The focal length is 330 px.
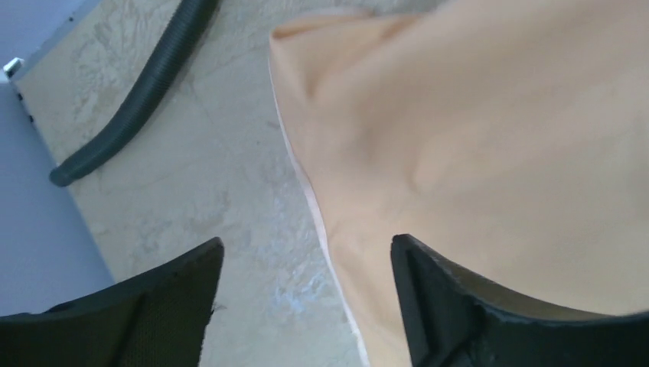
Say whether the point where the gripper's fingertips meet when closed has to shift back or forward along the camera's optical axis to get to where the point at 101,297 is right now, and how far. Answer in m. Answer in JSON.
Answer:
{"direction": "back", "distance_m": 0.067}

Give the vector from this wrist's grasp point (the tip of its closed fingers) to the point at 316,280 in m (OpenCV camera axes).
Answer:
(-0.004, 0.062, 0.154)

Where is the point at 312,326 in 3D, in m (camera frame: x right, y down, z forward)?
(-0.016, 0.134, 0.314)

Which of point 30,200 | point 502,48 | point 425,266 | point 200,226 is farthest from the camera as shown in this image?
point 30,200

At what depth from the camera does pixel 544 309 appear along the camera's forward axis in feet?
0.239

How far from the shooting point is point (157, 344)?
3.60 inches

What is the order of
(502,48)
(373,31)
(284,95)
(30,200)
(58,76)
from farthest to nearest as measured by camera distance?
1. (30,200)
2. (58,76)
3. (284,95)
4. (373,31)
5. (502,48)

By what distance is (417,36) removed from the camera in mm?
233

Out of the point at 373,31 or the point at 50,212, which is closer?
the point at 373,31

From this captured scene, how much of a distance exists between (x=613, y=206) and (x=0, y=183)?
58.8 cm

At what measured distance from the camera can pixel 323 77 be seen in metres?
0.261

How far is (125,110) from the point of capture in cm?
30.0

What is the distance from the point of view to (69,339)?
6.1 cm

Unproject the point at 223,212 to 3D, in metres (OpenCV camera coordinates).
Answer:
(-0.104, 0.025, 0.320)

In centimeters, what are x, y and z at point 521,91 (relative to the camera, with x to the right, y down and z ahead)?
(12.9, -6.4, 21.9)

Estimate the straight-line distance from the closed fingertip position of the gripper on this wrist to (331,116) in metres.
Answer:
0.143

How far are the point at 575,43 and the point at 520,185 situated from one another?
0.095 meters

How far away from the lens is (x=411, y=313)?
13.6cm

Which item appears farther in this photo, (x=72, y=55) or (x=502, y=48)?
(x=72, y=55)

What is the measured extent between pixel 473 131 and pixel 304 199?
0.478 feet

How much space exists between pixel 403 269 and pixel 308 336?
0.210m

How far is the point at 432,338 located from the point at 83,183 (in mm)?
418

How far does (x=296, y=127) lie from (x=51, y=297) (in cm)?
35.0

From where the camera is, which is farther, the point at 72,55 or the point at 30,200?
the point at 30,200

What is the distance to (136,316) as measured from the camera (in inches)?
3.20

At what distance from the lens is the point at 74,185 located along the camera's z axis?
14.97 inches

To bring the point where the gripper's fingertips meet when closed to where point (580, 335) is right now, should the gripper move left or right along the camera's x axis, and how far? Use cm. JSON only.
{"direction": "right", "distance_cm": 4.3}
